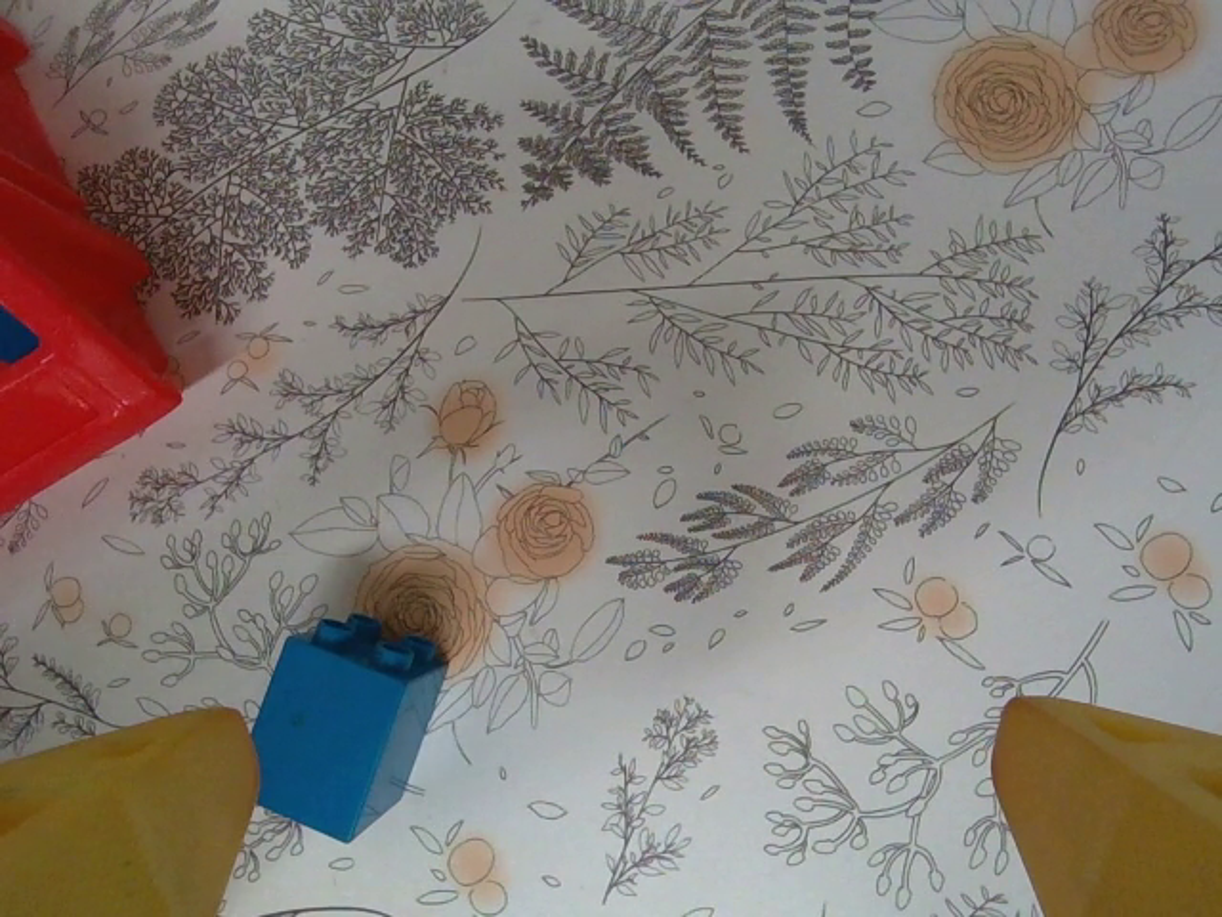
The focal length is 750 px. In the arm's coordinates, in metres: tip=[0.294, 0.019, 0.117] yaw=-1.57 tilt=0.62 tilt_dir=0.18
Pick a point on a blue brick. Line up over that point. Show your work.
Blue brick: pixel (350, 726)
Where the gripper would land: (672, 658)
Error right in the image ≈ -0.073 m
Error up in the image ≈ -0.012 m
Image right, in the arm's axes = (cos(yaw), sin(yaw)) = (cos(-1.57), sin(-1.57)) = (0.001, -1.000)
Image up, in the arm's axes = (-sin(yaw), cos(yaw)) = (1.000, 0.001)
Move = error right × image right + error up × image up = -0.073 × (0.001, -1.000) + (-0.012) × (1.000, 0.001) = (-0.012, 0.073) m
Target = tip + move = (0.294, 0.019) + (-0.012, 0.073) = (0.282, 0.092) m
Length of the move = √((-0.012)² + 0.073²) = 0.074 m
Lined up already (within 0.02 m)? 0.074 ≥ 0.02, so no
